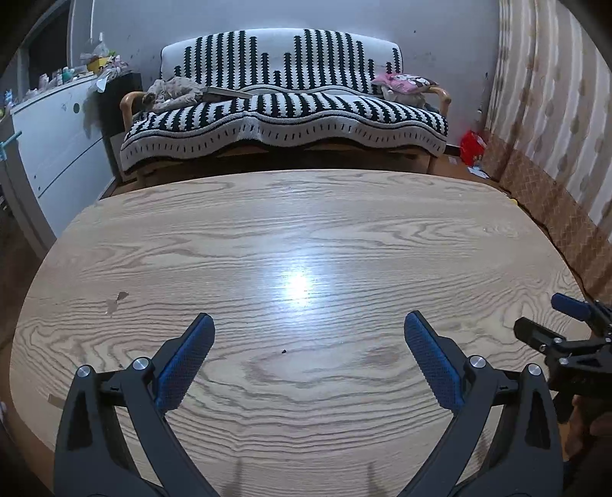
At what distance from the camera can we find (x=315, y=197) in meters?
0.389

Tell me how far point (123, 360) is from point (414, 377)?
300 millimetres

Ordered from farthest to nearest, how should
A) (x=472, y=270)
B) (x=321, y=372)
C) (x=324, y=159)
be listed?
(x=324, y=159)
(x=472, y=270)
(x=321, y=372)

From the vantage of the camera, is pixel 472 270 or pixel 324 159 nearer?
pixel 472 270

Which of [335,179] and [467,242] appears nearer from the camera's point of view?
[467,242]

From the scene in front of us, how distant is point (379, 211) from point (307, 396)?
0.297 metres

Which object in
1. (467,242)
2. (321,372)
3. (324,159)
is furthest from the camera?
(324,159)

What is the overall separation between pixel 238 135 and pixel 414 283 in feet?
2.866

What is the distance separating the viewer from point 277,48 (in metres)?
1.031

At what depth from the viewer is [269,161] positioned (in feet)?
3.198

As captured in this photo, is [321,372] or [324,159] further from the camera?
[324,159]

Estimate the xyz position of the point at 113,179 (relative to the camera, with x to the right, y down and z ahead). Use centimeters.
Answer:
(-132.2, -46.7, 114.0)

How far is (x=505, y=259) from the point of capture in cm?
30.6

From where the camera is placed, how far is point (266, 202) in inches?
14.69

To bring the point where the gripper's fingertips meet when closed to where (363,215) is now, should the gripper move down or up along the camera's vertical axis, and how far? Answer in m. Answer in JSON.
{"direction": "up", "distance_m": 0.085}

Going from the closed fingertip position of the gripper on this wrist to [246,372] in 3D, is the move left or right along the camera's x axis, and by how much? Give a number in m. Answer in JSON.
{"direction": "left", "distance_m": 0.055}

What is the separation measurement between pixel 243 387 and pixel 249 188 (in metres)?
0.327

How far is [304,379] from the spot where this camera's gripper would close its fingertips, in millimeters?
101

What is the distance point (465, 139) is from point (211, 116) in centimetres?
229.5

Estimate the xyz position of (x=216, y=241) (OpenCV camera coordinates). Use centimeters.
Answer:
(-12.4, -0.9, 30.6)

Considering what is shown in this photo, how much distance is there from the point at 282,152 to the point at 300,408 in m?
0.963

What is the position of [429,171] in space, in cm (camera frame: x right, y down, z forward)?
(75.4, -47.3, 125.7)

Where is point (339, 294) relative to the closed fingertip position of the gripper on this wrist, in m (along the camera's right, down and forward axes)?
(0.036, 0.017, 0.126)

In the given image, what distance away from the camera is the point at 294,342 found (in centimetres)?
21.3

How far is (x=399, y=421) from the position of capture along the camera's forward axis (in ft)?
0.510

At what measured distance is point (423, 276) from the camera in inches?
10.93

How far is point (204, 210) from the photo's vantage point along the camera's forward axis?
1.167ft
